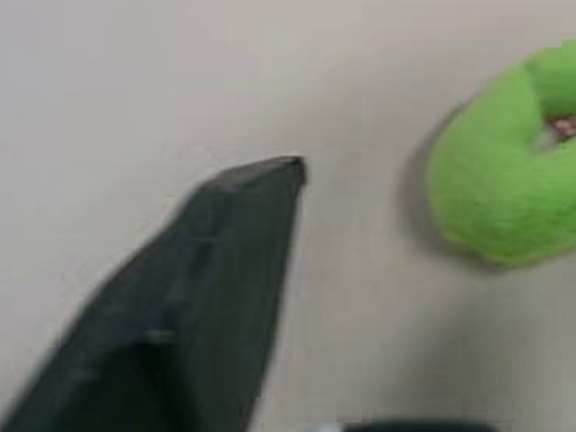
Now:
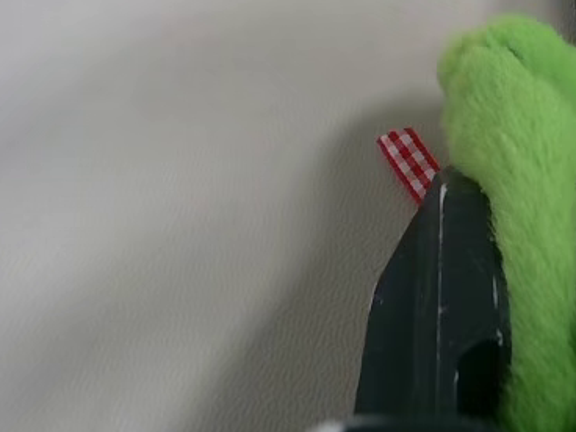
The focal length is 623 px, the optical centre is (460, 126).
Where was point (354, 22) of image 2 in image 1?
[508, 13]
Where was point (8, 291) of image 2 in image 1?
[313, 143]
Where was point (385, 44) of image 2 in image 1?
[528, 26]
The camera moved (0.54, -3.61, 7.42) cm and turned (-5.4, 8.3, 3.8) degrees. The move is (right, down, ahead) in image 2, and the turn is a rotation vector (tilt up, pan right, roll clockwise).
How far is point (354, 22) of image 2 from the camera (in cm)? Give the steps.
In image 1: (508, 13)
Lens distortion: small
Without the rotation = (508, 13) rotated by (5.4, -8.3, -3.8) degrees = (408, -49)
Parallax in y = -49 − 22 = -71 px
Pixels from centre = -49 − 126 = -175 px
Depth = (focal length × move down − pixels from centre × move ahead) / parallax = (623 × (-3.61) − (-175) × 7.42) / (-71) = (-2249.03 − (-1298.5)) / (-71) = -950.53 / (-71) = 13.4 cm
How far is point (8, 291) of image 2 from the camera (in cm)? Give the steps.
In image 1: (313, 143)
Lens distortion: too large to triangulate
Estimated depth ≈ 10.3 cm
